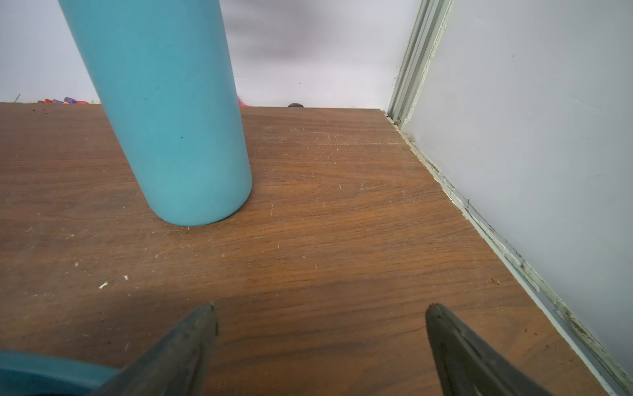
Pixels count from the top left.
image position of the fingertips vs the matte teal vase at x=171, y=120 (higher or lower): lower
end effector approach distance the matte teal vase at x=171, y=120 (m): 0.082
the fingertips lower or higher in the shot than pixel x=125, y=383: higher
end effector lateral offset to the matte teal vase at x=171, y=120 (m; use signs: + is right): -0.094
